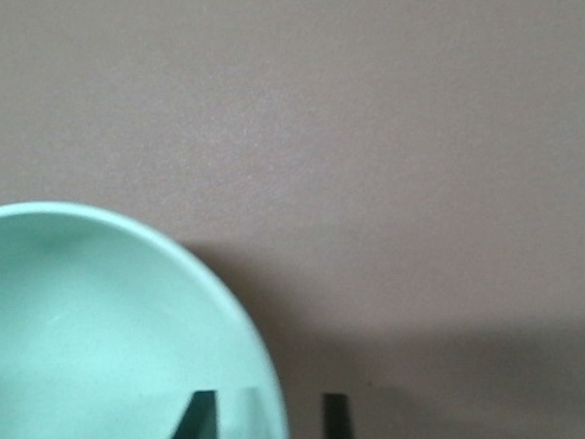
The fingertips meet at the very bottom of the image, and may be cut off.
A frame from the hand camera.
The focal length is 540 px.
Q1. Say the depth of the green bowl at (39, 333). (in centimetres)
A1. Roughly 19.0cm from the viewpoint.

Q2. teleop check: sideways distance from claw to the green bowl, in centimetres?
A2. Roughly 8.4cm to the left.

